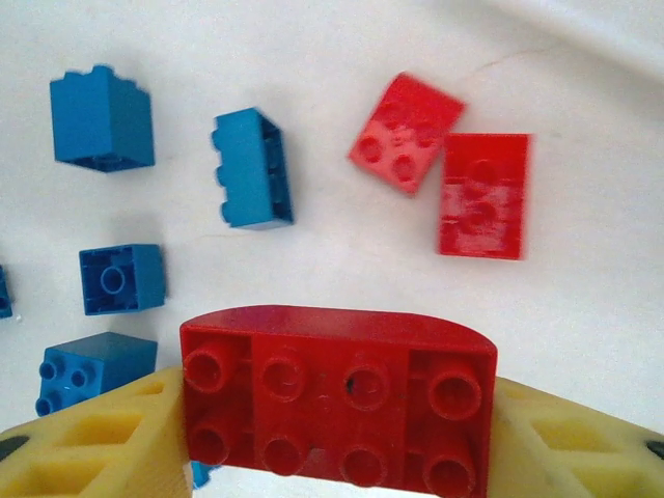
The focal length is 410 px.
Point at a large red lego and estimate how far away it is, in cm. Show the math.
Pixel: (485, 175)
Edges: (480, 256), (487, 134)
Size in pixels = √((487 - 480)² + (256 - 134)²) = 122 px
True size ≈ 4.7 cm
Depth = focal length × true size / size in pixels = 410 × 4.7 / 122 = 15.8 cm
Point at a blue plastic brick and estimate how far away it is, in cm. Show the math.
Pixel: (100, 111)
Edges: (98, 65), (105, 171)
Size in pixels = √((105 - 98)² + (171 - 65)²) = 106 px
True size ≈ 5.1 cm
Depth = focal length × true size / size in pixels = 410 × 5.1 / 106 = 19.7 cm
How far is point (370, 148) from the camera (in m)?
0.170
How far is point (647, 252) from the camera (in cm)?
16.3
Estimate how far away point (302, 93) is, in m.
0.195
